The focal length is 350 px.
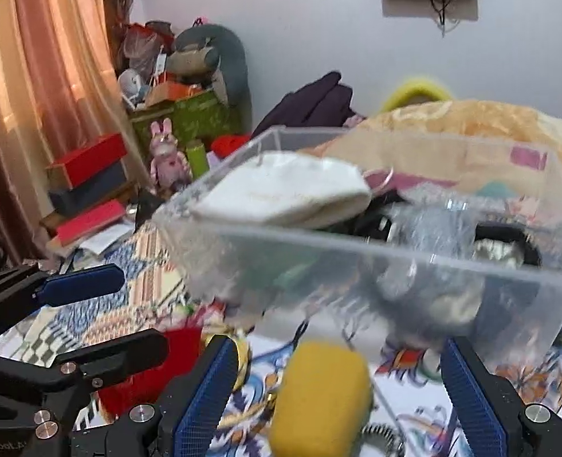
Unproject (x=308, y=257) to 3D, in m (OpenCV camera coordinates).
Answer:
(0.014, 0.015, 0.184)

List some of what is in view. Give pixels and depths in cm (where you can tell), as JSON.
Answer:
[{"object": "orange blanket", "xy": [508, 133]}, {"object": "white cloth pouch", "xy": [285, 199], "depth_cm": 23.2}, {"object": "yellow sponge", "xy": [322, 406], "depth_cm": 13.4}]

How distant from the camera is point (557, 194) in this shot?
18.0 centimetres

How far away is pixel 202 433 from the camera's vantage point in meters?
0.080

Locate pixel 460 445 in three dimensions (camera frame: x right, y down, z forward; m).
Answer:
(0.083, 0.105, 0.131)

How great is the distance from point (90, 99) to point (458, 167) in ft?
6.271

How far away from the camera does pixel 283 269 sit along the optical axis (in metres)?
0.202

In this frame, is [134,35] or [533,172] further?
[134,35]

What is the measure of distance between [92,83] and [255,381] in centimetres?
192.9

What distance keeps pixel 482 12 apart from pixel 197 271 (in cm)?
154.4

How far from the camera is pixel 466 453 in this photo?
0.126 m

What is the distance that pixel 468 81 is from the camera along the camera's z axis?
51.34 inches

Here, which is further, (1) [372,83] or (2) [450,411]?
(1) [372,83]

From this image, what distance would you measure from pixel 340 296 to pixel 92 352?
5.22 inches

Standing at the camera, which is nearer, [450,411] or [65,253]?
[450,411]

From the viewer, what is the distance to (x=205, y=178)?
0.885ft

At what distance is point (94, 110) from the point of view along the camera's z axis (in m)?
1.646

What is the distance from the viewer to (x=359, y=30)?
1425 millimetres
